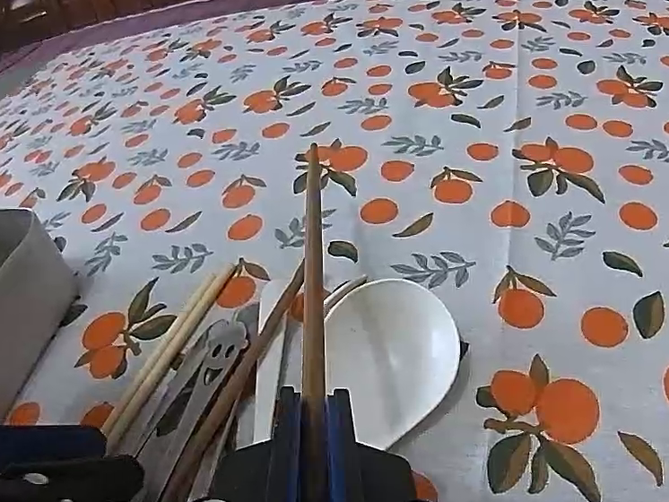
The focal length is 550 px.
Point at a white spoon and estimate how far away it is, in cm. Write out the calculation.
Location: (393, 340)
Edge pixels: (353, 290), (427, 416)
Apparent size = sqrt((427 - 353)^2 + (416 - 290)^2) = 146 px
True size: about 5.7 cm
Distance from the camera = focal length * true size / apparent size = 550 * 5.7 / 146 = 21.5 cm
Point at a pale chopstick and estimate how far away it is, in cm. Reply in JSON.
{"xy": [208, 291], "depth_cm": 27.7}
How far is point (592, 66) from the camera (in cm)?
36.8
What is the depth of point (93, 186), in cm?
40.4
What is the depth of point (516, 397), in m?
0.20
